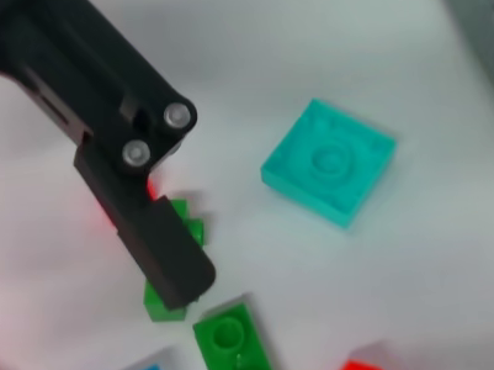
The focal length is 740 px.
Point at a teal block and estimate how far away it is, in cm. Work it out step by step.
Position in the image: (327, 165)
Endpoints: (285, 137), (372, 185)
Size in pixels = √((372 − 285)² + (185 − 137)²) = 99 px
True size ≈ 3.2 cm
Depth = focal length × true size ÷ size in pixels = 740 × 3.2 ÷ 99 = 23.9 cm
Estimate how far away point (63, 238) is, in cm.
22.8
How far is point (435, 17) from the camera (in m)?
0.28
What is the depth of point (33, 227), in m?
0.23
